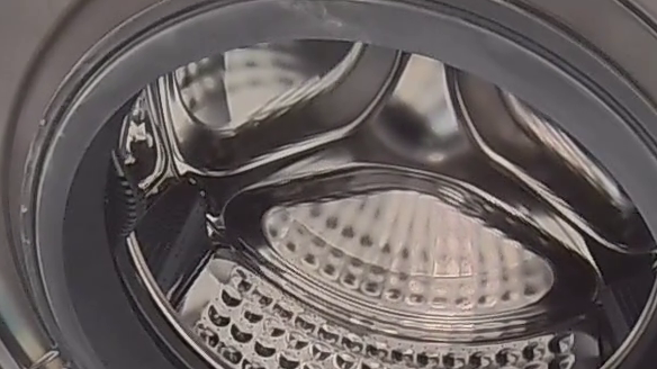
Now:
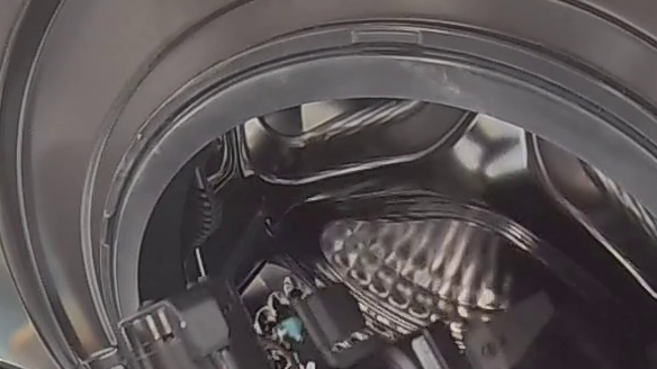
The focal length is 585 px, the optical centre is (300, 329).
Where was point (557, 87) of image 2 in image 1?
[438, 3]
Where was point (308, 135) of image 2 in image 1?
[238, 123]
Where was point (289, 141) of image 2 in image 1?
[219, 131]
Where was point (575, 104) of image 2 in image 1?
[459, 18]
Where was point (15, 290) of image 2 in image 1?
out of view
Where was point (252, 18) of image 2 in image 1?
out of view
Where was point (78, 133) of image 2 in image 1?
out of view
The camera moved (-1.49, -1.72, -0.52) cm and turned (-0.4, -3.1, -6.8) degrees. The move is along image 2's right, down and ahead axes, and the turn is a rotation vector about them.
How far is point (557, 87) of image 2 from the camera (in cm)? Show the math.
Match in image 1: (438, 3)
Lens distortion: too large to triangulate
Depth by eye ≈ 15.1 cm
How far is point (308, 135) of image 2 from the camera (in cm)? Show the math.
Match in image 1: (238, 123)
Lens distortion: too large to triangulate
Depth by eye ≈ 53.5 cm
